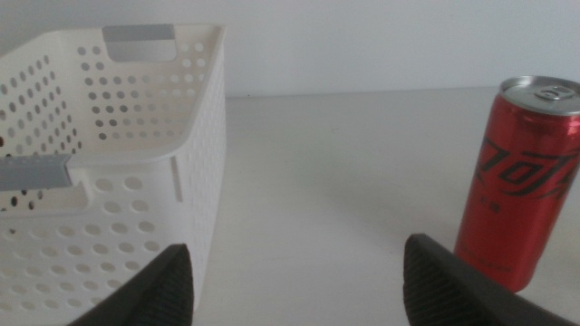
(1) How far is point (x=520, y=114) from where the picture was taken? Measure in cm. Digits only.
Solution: 21.7
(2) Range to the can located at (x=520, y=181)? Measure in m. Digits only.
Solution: 0.233
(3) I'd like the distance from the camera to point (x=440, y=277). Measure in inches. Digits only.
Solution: 3.7
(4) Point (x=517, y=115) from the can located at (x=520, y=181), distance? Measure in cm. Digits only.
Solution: 4.0
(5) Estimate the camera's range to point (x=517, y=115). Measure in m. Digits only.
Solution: 0.218
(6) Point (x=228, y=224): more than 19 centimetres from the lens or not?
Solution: yes
